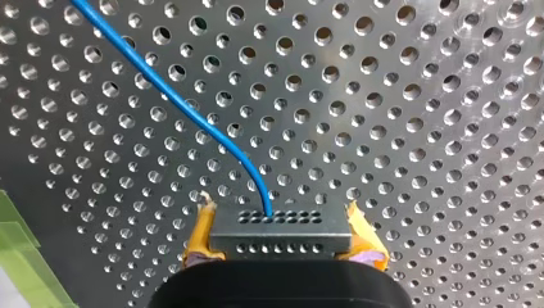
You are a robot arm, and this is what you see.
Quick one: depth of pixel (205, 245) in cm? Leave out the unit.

11.5

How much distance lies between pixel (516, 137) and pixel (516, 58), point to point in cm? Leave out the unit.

4.8

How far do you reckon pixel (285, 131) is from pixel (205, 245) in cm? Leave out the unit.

12.4

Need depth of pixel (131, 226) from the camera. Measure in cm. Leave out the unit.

27.2

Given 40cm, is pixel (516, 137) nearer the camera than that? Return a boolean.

true

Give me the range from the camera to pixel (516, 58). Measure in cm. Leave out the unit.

19.8

